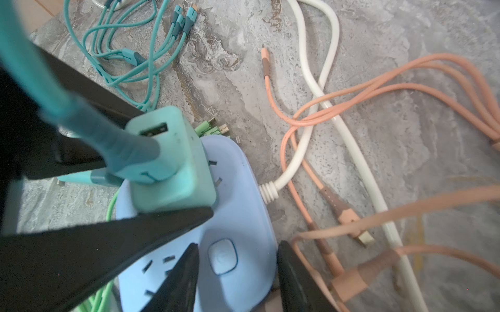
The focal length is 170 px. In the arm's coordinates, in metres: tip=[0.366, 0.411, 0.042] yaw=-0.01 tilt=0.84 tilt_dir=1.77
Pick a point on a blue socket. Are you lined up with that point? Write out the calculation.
Blue socket: pixel (243, 188)
Spot straight below the gripper: (235, 252)
Error right in the image ~ 0.005 m
Error up in the image ~ 0.031 m
Image right, in the arm's axes = (cos(yaw), sin(yaw)) = (cos(-0.01), sin(-0.01)) = (1.000, -0.010)
Image up, in the arm's axes = (-sin(yaw), cos(yaw)) = (0.010, 1.000)
Move = error right * image right + error up * image up = 0.005 * (1.000, -0.010) + 0.031 * (0.010, 1.000) = (0.005, 0.031) m
New position = tip + move = (0.366, 0.411) + (0.005, 0.031) = (0.371, 0.442) m
Distance to move = sqrt(0.005**2 + 0.031**2) = 0.031 m
Lined up (within 0.02 m)? 0.031 >= 0.02, so no
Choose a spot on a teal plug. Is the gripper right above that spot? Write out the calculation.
Teal plug: pixel (176, 188)
Spot straight below the gripper: (235, 252)
Error right in the image ~ -0.013 m
Error up in the image ~ 0.026 m
Image right, in the arm's axes = (cos(yaw), sin(yaw)) = (cos(-0.01), sin(-0.01)) = (1.000, -0.010)
Image up, in the arm's axes = (-sin(yaw), cos(yaw)) = (0.010, 1.000)
Move = error right * image right + error up * image up = -0.013 * (1.000, -0.010) + 0.026 * (0.010, 1.000) = (-0.013, 0.026) m
New position = tip + move = (0.366, 0.411) + (-0.013, 0.026) = (0.353, 0.437) m
Distance to move = sqrt((-0.013)**2 + 0.026**2) = 0.029 m
Lined up (within 0.02 m)? 0.029 >= 0.02, so no
